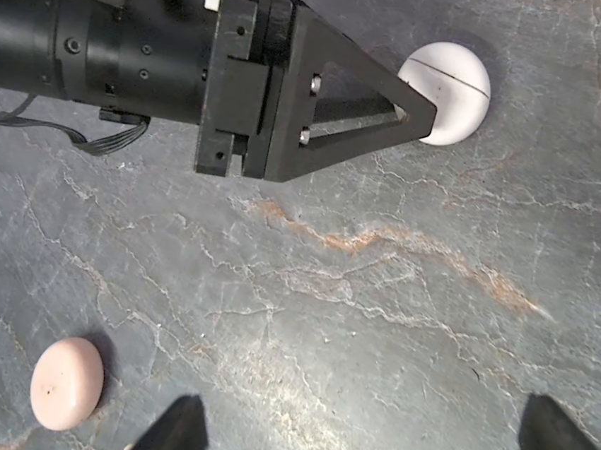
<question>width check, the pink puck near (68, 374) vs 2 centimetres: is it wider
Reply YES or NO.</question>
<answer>YES.</answer>
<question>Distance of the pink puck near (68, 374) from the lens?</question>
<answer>~28.8 centimetres.</answer>
